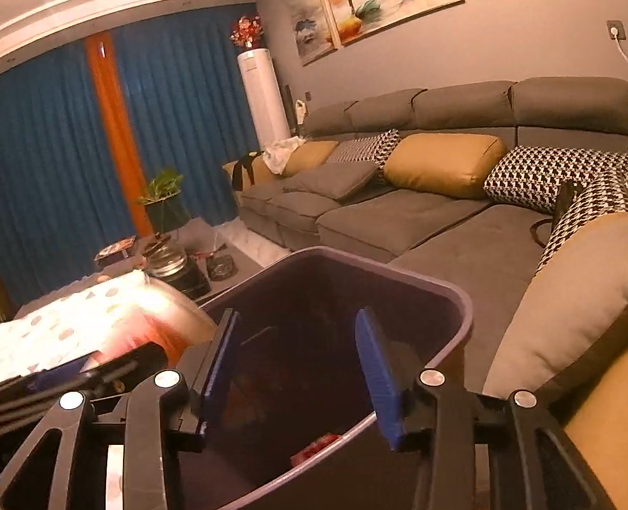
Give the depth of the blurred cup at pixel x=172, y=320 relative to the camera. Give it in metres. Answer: Around 0.16 m
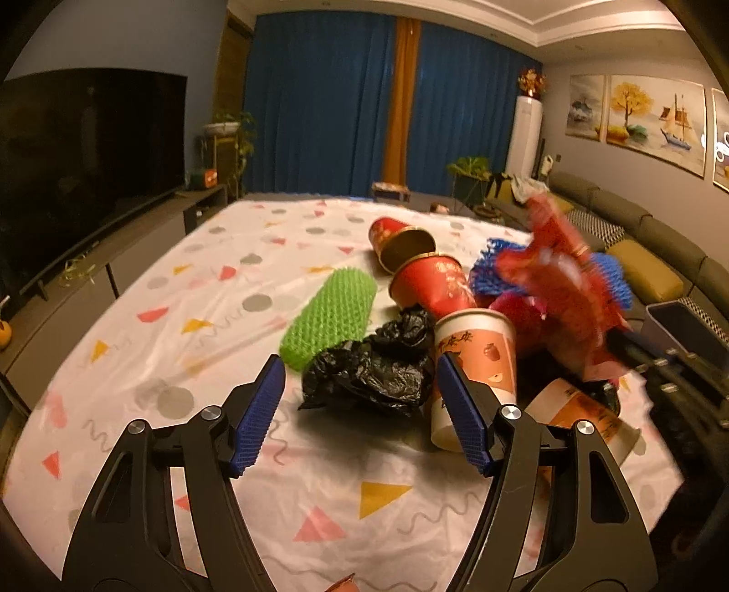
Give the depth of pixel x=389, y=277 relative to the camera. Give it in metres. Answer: Around 0.34 m
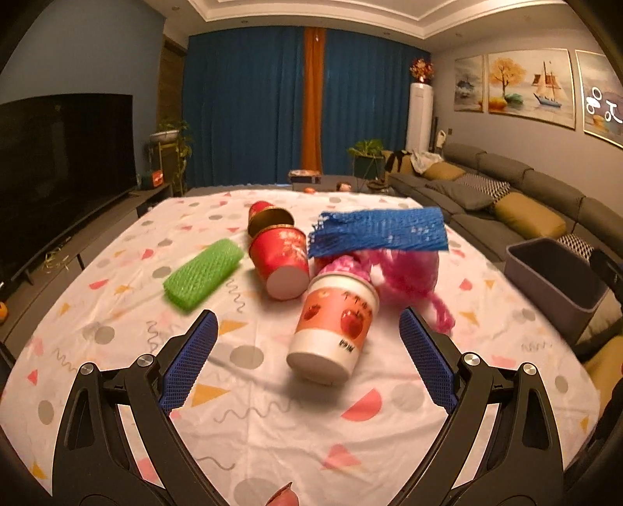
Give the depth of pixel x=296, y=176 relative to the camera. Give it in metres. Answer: Around 1.81 m
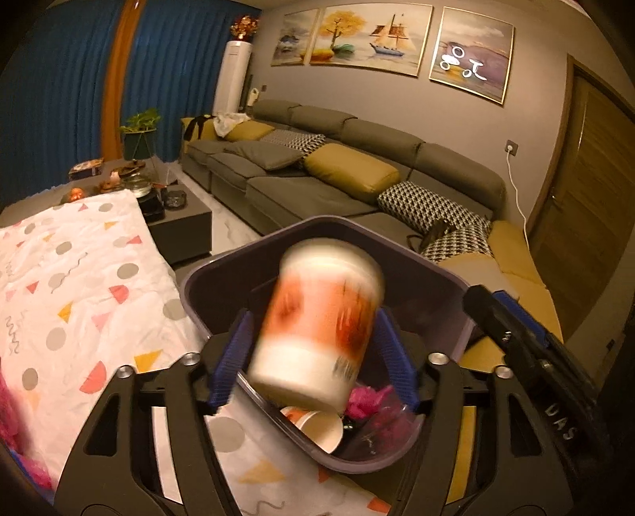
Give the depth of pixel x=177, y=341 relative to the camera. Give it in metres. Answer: Around 0.19 m
